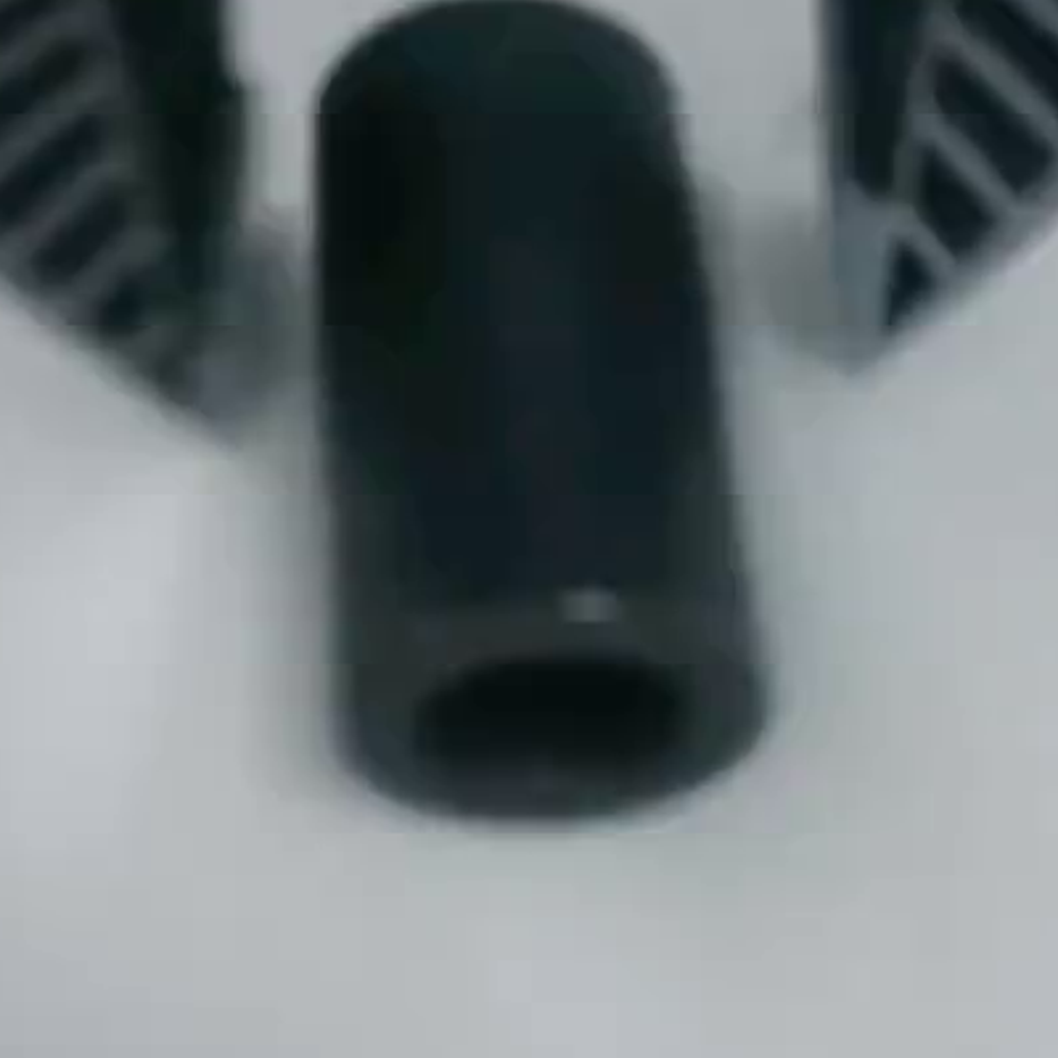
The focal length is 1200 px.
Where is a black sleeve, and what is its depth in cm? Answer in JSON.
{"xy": [522, 419], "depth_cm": 8.7}
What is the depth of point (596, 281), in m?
0.091
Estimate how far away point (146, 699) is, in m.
0.129
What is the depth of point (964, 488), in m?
0.127
